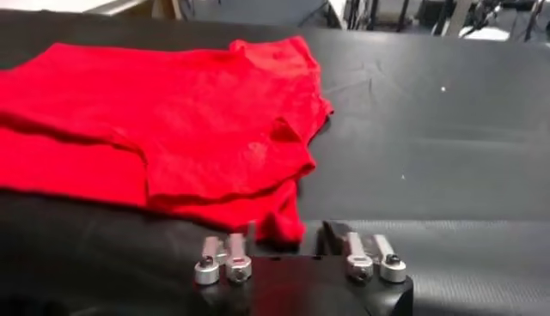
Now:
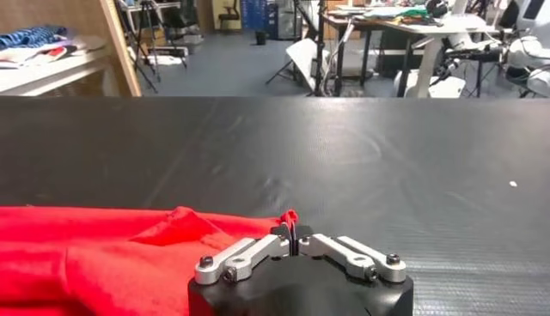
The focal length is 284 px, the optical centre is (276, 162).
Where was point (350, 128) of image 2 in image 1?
[347, 56]
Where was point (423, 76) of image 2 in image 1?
[454, 23]
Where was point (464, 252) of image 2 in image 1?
[385, 121]
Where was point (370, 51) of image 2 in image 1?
out of view
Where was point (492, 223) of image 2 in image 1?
[411, 111]
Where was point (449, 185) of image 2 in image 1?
[397, 93]
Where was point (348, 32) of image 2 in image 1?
out of view
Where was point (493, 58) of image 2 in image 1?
[526, 9]
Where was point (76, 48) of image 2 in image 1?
out of view
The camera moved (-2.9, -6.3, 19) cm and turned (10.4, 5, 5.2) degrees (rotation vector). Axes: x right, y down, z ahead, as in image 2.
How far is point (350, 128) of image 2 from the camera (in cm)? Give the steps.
In image 1: (347, 56)
Lens distortion: small
Corrected for the turn = (347, 56) rotated by (-10.4, -5, -5.2) degrees = (311, 108)
Parallax in x = 311 - 350 = -39 px
Pixels from centre = 311 - 276 = 35 px
Depth = (focal length * move right - pixels from centre * move ahead) / parallax = (284 * (-2.9) - 35 * 19) / (-39) = (-823.6 - 665) / (-39) = -1488.6 / (-39) = 38.2 cm
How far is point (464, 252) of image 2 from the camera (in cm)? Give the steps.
In image 1: (385, 121)
Lens distortion: small
Corrected for the turn = (385, 121) rotated by (-10.4, -5, -5.2) degrees = (355, 165)
Parallax in x = 355 - 464 = -109 px
Pixels from centre = 355 - 276 = 79 px
Depth = (focal length * move right - pixels from centre * move ahead) / parallax = (284 * (-2.9) - 79 * 19) / (-109) = (-823.6 - 1501) / (-109) = -2324.6 / (-109) = 21.3 cm
